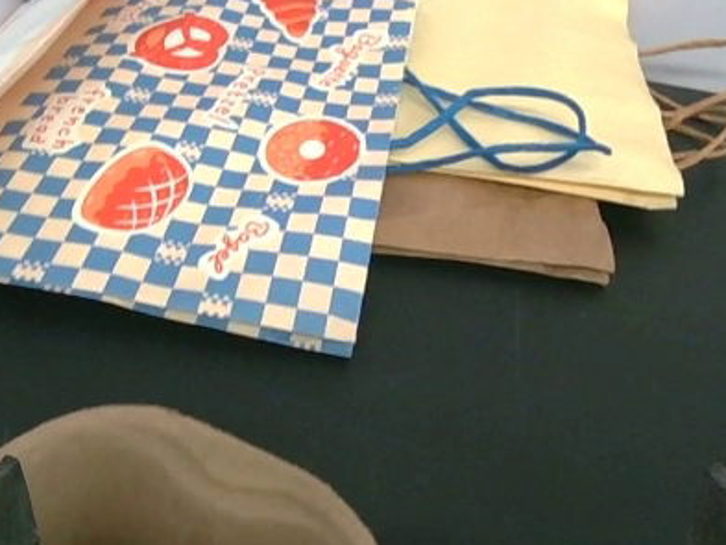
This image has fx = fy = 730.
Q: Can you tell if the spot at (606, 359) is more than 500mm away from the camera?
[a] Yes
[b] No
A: [b]
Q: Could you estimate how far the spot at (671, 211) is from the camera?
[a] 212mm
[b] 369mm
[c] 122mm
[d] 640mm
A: [b]
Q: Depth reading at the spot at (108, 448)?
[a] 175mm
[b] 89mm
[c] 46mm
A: [a]
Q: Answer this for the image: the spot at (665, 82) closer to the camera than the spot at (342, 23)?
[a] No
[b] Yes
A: [a]
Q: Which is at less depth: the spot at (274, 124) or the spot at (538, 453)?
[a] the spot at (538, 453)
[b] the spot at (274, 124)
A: [a]
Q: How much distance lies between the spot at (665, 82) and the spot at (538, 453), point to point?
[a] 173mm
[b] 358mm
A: [b]
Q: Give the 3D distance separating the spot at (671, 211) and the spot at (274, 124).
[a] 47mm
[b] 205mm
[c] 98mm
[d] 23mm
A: [b]
